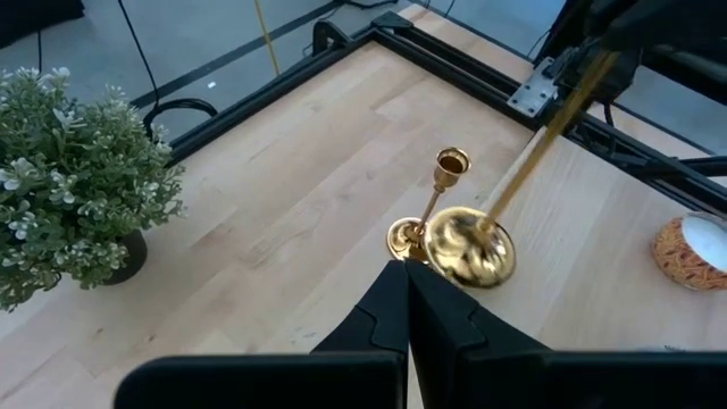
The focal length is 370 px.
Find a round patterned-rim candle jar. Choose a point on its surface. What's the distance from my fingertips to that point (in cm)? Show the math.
Where the fingertips would meet: at (400, 272), depth ≈ 11.0 cm
Round patterned-rim candle jar: at (690, 242), depth ≈ 28.7 cm
Forward = object depth - fingertip depth = 28.7 - 11.0 = 17.7 cm
Right of the fingertips ≈ 24.5 cm
Down from the fingertips ≈ 0.8 cm
Total distance = √(forward² + right² + down²) = √(17.7² + 24.5² + 0.8²) = 30.2 cm
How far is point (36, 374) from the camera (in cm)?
33.6
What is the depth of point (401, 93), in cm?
62.3
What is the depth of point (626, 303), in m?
0.29
